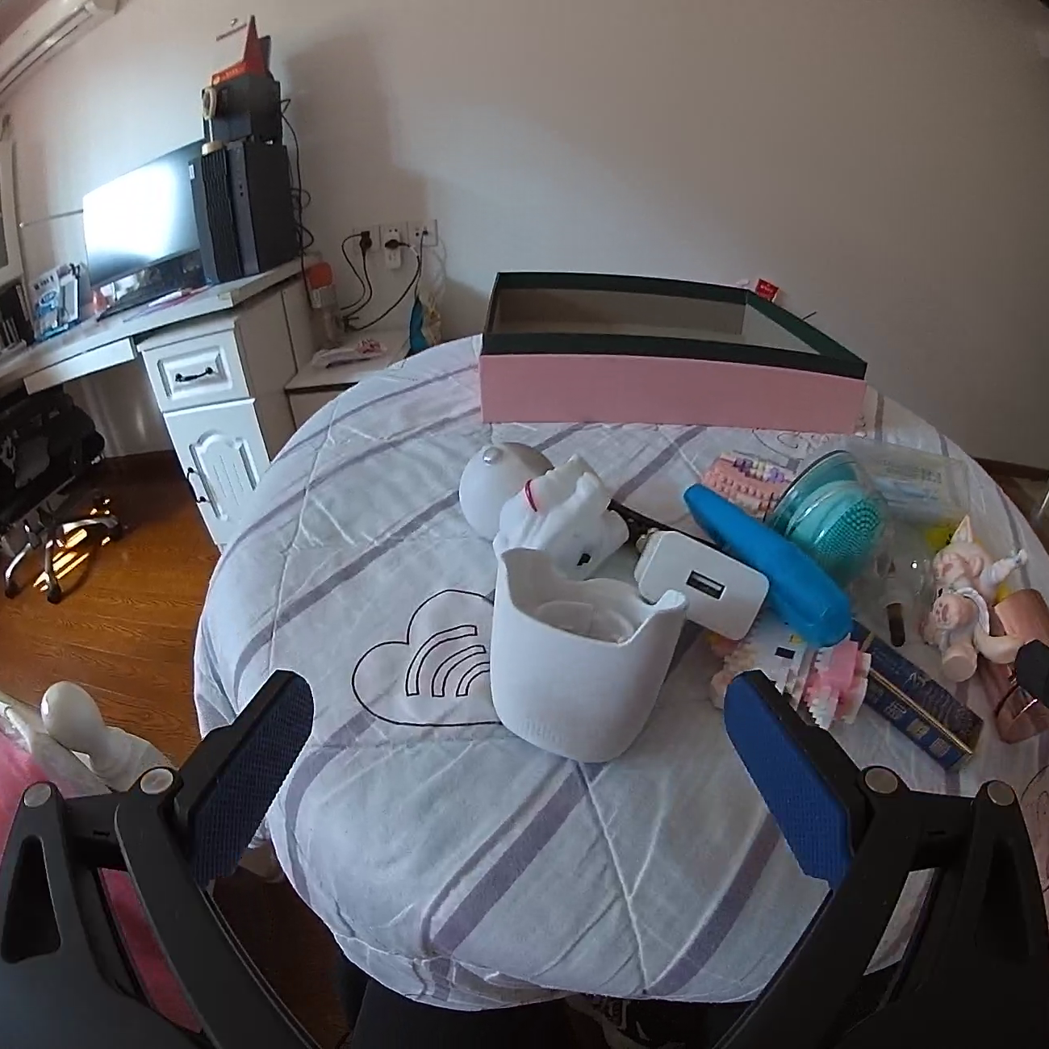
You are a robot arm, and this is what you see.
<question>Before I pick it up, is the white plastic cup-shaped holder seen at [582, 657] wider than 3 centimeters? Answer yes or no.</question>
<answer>Yes</answer>
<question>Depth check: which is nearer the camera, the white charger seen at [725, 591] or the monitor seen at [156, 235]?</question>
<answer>The white charger</answer>
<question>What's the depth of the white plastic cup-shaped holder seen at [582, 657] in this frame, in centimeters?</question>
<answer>12.2 centimeters</answer>
